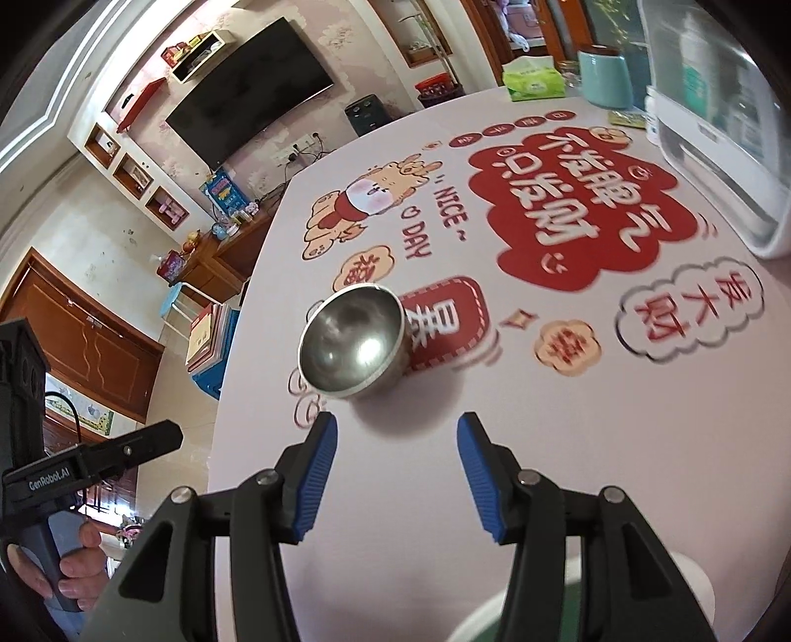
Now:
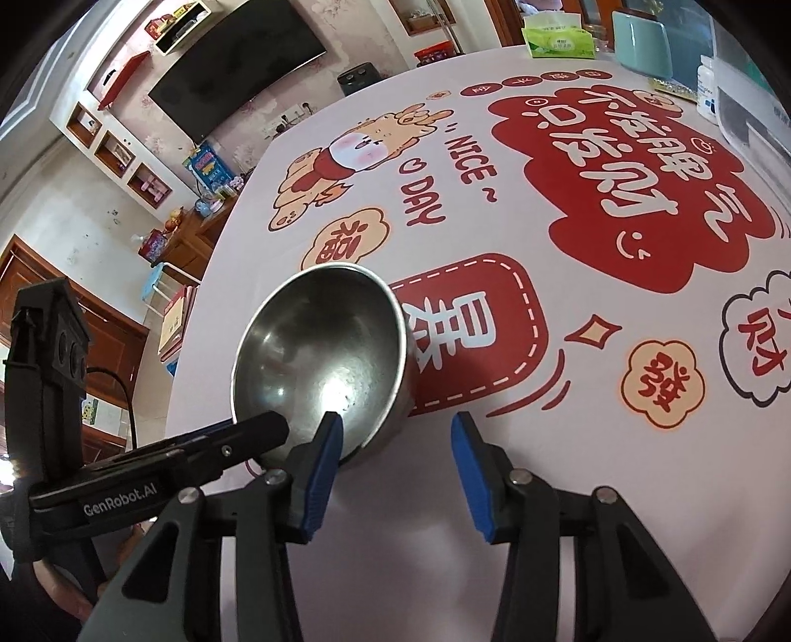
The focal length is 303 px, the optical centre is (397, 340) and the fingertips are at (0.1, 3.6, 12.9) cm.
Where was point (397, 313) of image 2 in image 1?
[403, 315]
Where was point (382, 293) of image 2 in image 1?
[395, 303]
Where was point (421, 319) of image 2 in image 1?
[414, 318]
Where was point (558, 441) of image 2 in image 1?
[495, 383]
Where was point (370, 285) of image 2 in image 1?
[387, 298]
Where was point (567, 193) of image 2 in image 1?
[514, 230]
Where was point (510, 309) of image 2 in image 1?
[468, 310]
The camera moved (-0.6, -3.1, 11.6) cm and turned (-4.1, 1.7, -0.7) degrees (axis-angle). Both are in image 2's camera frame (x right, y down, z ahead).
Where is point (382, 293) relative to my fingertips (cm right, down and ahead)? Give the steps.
Match in image 1: (395, 303)
Lens distortion: too large to triangulate
Depth ≈ 14.2 cm
Right of the camera = (x − centre x) × depth ÷ focal length = (382 − 397) × 14.2 ÷ 303 = -0.7 cm
Down from the camera = (y − centre y) × depth ÷ focal length = (293 − 340) × 14.2 ÷ 303 = -2.2 cm
Offset = (right, down, depth) − fingertips = (-0.7, -2.2, 14.2) − (0.1, 3.6, 12.9) = (-0.8, -5.8, 1.3) cm
If I closed now, would that point be between the fingertips? no
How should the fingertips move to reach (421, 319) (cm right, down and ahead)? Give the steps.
Match in image 1: (414, 318)
Lens distortion: small
Without the rotation = (414, 318) rotated by (4.1, -1.7, 0.7) degrees = (405, 296)
Shift in y = 296 − 319 = -23 px
Pixels from centre = 296 − 340 = -44 px
Depth = (focal length × move down − pixels from centre × move ahead) ÷ shift = (303 × (-3.1) − (-44) × 11.6) ÷ (-23) = (-939.3 − (-510.4)) ÷ (-23) = -428.9 ÷ (-23) = 18.6 cm
Right of the camera = (x − centre x) × depth ÷ focal length = (421 − 397) × 18.6 ÷ 303 = 1.5 cm
Down from the camera = (y − centre y) × depth ÷ focal length = (319 − 340) × 18.6 ÷ 303 = -1.3 cm
Offset = (right, down, depth) − fingertips = (1.5, -1.3, 18.6) − (0.1, 3.6, 12.9) = (1.4, -4.9, 5.7) cm
If I closed now, would that point be between the fingertips? no
